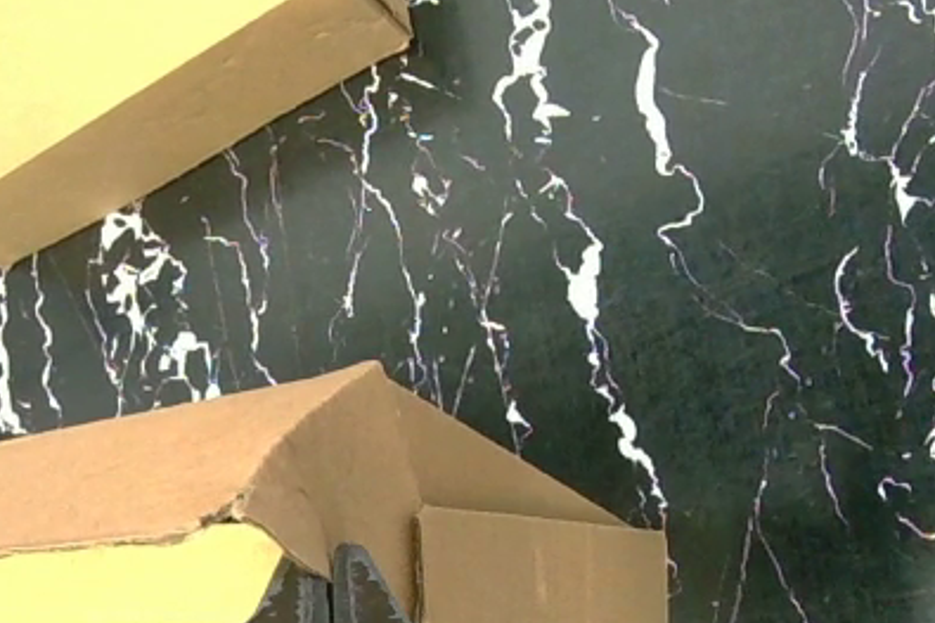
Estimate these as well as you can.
How far ahead, along the approach direction, is the box located at (100, 27) from the gripper fingers, in millimeters? Just the number.
=> 311
Tell me the sideways distance I'd have to cover to line up with the box located at (100, 27). Give it in millimeters.
=> 101 left
